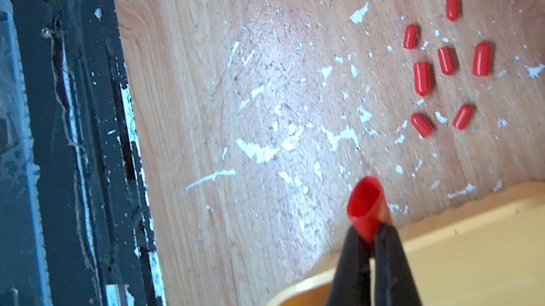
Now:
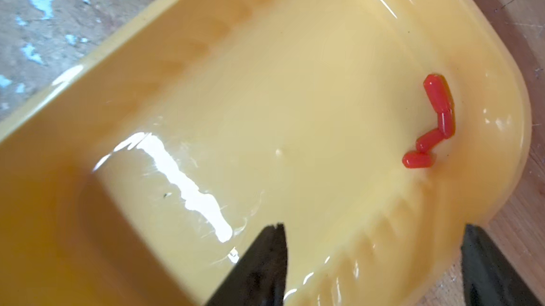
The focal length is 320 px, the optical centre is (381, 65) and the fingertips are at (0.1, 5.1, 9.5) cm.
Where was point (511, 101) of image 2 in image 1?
out of view
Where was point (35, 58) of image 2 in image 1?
[318, 174]
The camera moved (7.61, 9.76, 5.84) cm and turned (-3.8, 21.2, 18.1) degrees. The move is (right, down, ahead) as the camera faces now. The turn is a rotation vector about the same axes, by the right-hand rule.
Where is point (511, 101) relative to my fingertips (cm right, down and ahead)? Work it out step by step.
In image 1: out of view, so can't triangulate
Estimated depth ≈ 17.1 cm
Right of the camera = (x - centre x) × depth / focal length = (511 - 381) × 17.1 / 320 = 6.9 cm
Down from the camera = (y - centre y) × depth / focal length = (101 - 65) × 17.1 / 320 = 1.9 cm
From the fingertips = (right, down, depth) - fingertips = (6.9, 1.9, 17.1) - (0.1, 5.1, 9.5) = (6.8, -3.2, 7.6) cm
Would closing now pinch that exact spot? no
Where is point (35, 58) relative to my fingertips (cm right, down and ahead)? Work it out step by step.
In image 1: (318, 174)
Lens distortion: small
With the camera's turn undone = (318, 174) rotated by (3.8, -21.2, -18.1) degrees = (225, 199)
Disparity in x = 225 - 35 = 190 px
Pixels from centre = 225 - 381 = -156 px
Depth = (focal length × move right - pixels from centre × move ahead) / disparity = (320 × 7.61 - (-156) × 5.84) / 190 = (2435.2 - (-911.04)) / 190 = 3346.24 / 190 = 17.6 cm
Right of the camera = (x - centre x) × depth / focal length = (35 - 381) × 17.6 / 320 = -19.0 cm
Down from the camera = (y - centre y) × depth / focal length = (58 - 65) × 17.6 / 320 = -0.4 cm
From the fingertips = (right, down, depth) - fingertips = (-19.0, -0.4, 17.6) - (0.1, 5.1, 9.5) = (-19.1, -5.5, 8.1) cm
Would closing now pinch that exact spot? no
